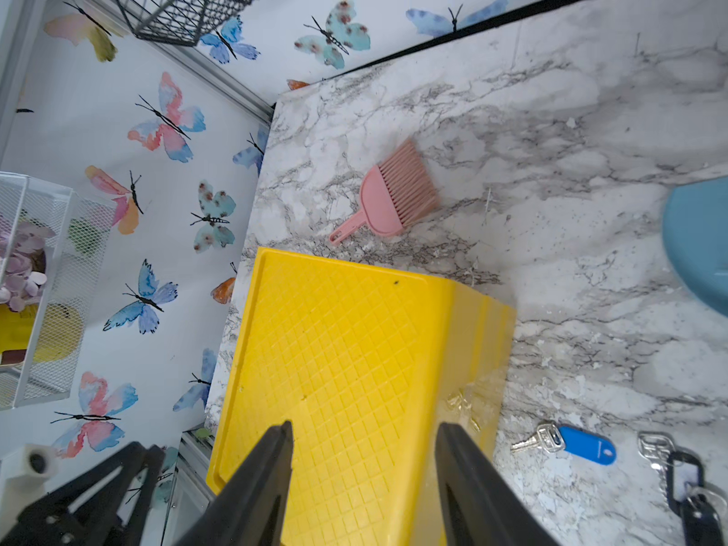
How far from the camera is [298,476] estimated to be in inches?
8.47

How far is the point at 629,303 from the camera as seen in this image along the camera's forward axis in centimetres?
30.2

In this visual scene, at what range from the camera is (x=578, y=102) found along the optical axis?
35.3 cm

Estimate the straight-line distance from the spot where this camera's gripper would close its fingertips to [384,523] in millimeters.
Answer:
113

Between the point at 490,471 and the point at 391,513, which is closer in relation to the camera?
the point at 490,471

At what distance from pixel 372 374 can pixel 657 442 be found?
277 millimetres

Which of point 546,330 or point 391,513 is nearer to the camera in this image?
point 391,513

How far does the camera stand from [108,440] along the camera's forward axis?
57.9 cm

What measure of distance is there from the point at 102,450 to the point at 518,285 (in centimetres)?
77.8

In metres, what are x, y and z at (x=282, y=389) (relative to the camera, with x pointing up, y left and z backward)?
(-0.085, 0.064, -0.237)

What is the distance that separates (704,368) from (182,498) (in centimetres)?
87.8

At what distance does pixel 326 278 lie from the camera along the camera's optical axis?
8.91 inches

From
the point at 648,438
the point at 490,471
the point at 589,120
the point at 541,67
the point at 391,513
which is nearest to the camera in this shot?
the point at 490,471

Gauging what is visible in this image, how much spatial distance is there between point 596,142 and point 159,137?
710mm

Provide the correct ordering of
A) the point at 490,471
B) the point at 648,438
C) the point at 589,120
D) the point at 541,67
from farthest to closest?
1. the point at 541,67
2. the point at 589,120
3. the point at 648,438
4. the point at 490,471

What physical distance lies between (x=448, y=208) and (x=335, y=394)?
0.298m

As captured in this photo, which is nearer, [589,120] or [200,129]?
[589,120]

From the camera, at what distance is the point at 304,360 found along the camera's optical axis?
22.9cm

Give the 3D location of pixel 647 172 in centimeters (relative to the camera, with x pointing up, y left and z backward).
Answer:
(9.3, -28.0, -31.0)

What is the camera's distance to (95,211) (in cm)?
39.9

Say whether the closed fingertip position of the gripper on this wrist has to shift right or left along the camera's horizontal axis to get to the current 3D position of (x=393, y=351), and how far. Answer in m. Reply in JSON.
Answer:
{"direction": "right", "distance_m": 0.020}

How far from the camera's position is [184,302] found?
0.664 m

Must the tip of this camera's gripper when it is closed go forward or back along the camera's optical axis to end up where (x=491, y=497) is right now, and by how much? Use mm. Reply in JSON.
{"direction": "back", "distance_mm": 32}

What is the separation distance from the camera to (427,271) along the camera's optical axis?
42.3 cm

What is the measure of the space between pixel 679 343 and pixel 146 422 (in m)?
0.852

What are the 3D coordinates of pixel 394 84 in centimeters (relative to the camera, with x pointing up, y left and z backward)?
(29.2, -5.0, -50.8)

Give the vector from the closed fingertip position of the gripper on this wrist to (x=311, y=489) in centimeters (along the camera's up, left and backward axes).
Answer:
(-8.7, 3.4, -11.2)
